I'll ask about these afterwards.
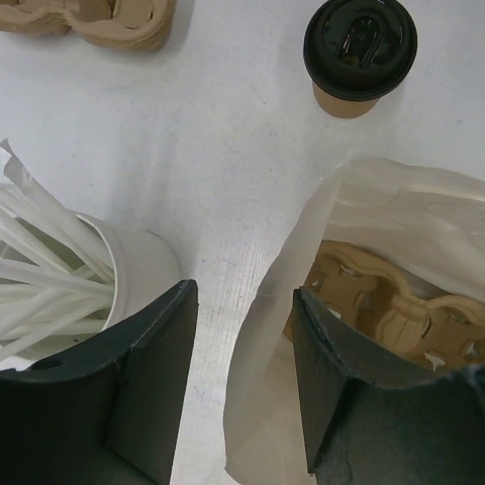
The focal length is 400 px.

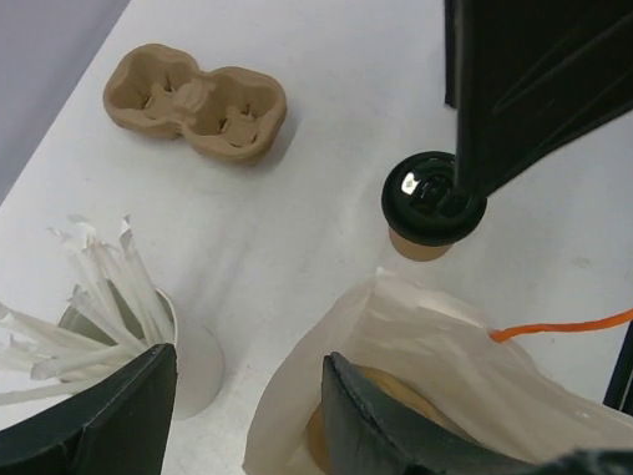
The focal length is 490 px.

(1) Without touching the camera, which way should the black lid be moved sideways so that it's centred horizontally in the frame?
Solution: Left
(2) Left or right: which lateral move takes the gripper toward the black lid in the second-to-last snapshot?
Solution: Right
